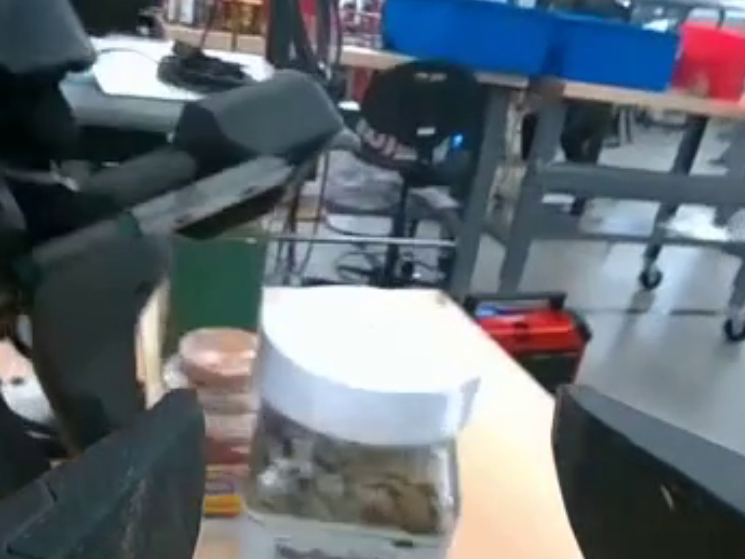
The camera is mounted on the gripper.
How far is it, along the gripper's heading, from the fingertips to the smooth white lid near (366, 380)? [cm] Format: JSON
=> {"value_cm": 1.5}
